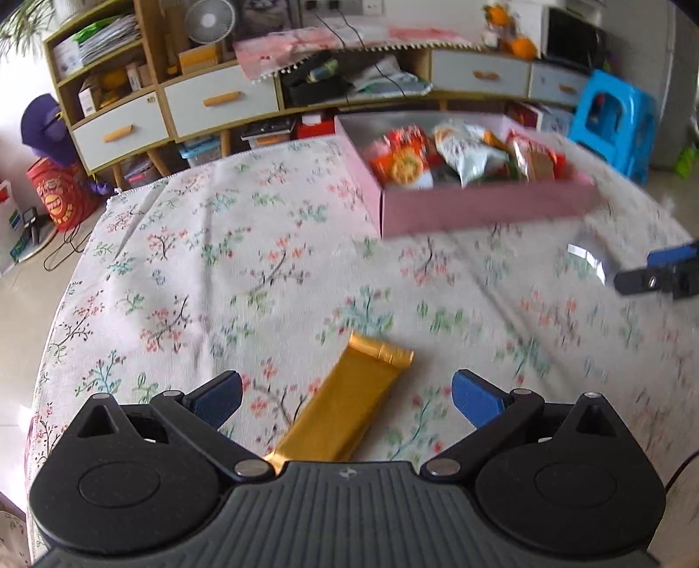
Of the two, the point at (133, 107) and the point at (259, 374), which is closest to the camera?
the point at (259, 374)
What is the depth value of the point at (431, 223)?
259 mm
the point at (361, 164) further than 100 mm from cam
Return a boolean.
true
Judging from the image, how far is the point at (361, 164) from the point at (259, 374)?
192 mm
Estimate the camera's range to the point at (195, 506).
45 mm
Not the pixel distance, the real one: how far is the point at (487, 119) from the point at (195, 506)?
502 mm
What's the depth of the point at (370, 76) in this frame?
940 mm
